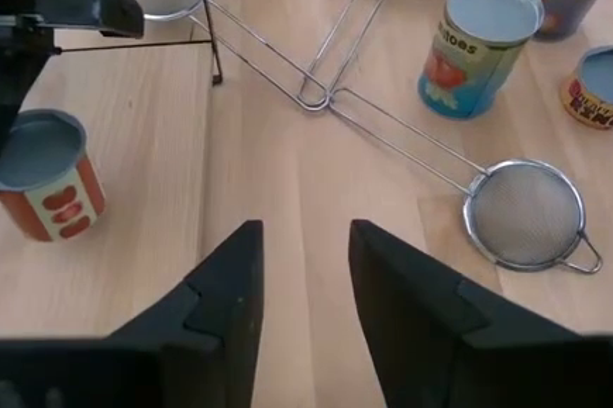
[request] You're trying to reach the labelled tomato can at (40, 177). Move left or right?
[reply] Going by the photo, left.
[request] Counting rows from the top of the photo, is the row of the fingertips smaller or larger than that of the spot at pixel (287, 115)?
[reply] The row number is larger for the fingertips.
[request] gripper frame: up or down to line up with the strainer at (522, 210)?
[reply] Move the gripper down.
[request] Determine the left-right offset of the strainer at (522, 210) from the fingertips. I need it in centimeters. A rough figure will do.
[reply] 17cm right, more or less.
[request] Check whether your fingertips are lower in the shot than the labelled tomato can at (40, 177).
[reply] Yes.
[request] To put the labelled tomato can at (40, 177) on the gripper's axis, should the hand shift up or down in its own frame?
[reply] The gripper should go down.
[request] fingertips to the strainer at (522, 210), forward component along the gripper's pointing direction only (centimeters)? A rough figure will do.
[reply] It's 20cm.
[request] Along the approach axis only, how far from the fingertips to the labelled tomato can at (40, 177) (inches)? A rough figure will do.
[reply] About 6in along the axis.
